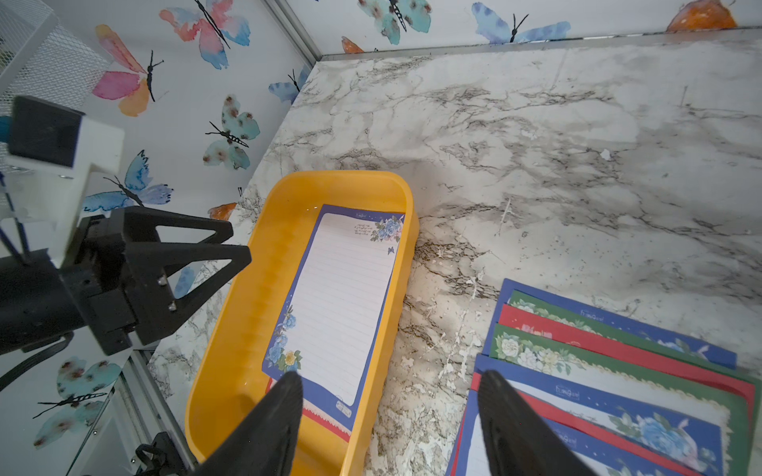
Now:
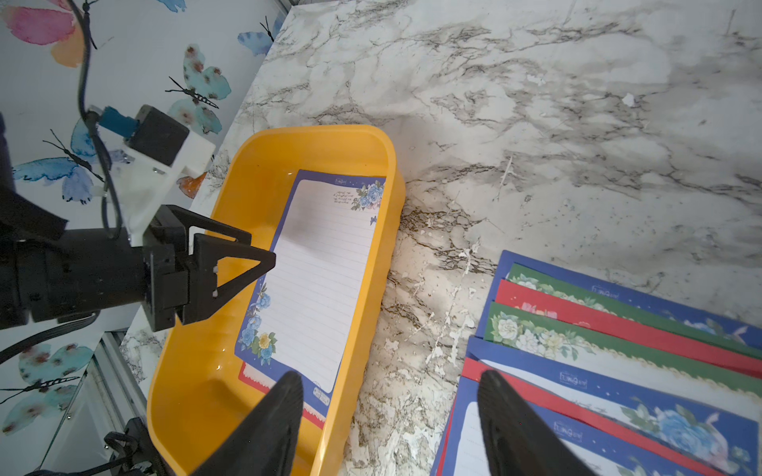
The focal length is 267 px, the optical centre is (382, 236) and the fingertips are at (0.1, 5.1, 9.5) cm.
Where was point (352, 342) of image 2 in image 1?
[375, 360]
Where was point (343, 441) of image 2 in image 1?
[363, 451]
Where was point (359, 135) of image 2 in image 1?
[380, 178]
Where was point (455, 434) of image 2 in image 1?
[465, 442]
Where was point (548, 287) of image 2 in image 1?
[544, 311]
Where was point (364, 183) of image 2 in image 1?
[382, 218]
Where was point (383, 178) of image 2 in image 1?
[399, 214]
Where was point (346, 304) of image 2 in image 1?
[366, 324]
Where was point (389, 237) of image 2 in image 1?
[406, 265]
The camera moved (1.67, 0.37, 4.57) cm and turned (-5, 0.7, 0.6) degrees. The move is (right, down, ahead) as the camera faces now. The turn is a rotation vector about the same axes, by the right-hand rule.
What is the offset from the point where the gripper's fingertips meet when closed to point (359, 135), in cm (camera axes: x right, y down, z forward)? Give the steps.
Same point in image 1: (380, 178)
Lens distortion: small, but non-square pixels can throw off triangulation
Depth by eye ≈ 27.4 cm
Right of the camera ≈ -2.4 cm
Down from the camera ≈ -9.7 cm
From the fingertips = (right, down, depth) - fingertips = (-2.4, -9.7, 27.4) - (0.1, 5.1, 9.5) = (-2.5, -14.8, 17.9) cm
Between the fingers? no
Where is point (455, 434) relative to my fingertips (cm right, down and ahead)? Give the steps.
Same point in image 1: (465, 442)
Lens distortion: small, but non-square pixels can throw off triangulation
Depth by eye ≈ 22.4 cm
Right of the camera ≈ 6.1 cm
Down from the camera ≈ 15.5 cm
From the fingertips = (right, down, depth) - fingertips = (6.1, 15.5, 22.4) - (0.1, 5.1, 9.5) = (6.0, 10.4, 12.9) cm
Between the fingers? no
